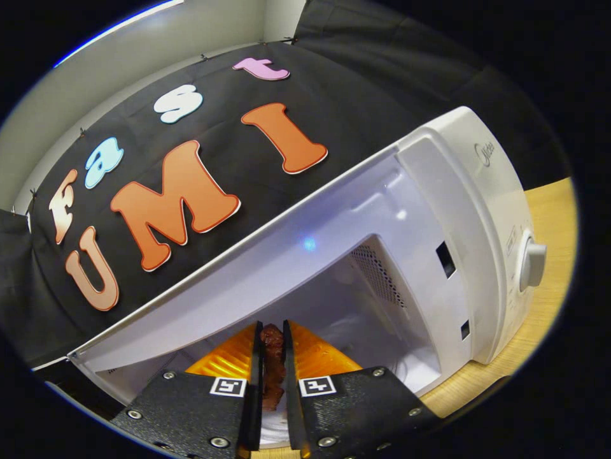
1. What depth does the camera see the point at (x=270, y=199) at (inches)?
That's 20.3 in.
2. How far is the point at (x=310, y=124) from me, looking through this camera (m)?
Depth: 0.564 m.
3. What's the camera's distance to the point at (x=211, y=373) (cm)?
6.0 cm.
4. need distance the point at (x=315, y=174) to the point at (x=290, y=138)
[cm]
Around 15.0 cm, point to point.
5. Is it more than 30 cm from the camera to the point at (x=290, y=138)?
Yes
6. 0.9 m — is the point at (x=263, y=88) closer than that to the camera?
Yes
